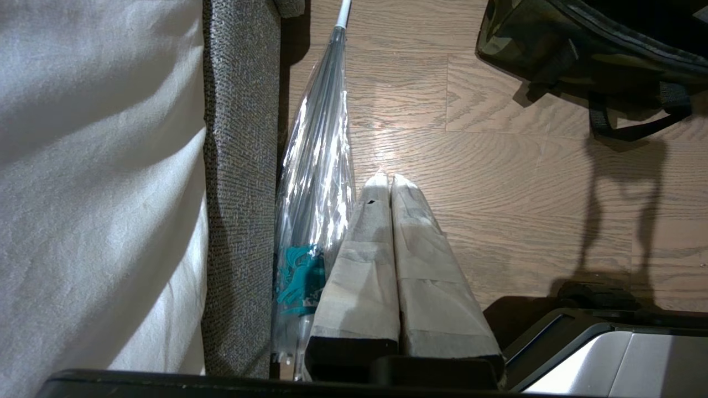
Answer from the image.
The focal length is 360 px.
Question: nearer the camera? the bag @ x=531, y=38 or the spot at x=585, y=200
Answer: the bag @ x=531, y=38

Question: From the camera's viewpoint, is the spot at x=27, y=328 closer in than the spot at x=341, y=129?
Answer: yes

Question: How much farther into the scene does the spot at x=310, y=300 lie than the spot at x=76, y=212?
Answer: 34.9 cm

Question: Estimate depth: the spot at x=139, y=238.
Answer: 18.8 cm

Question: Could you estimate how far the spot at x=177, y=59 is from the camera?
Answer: 22.8 cm

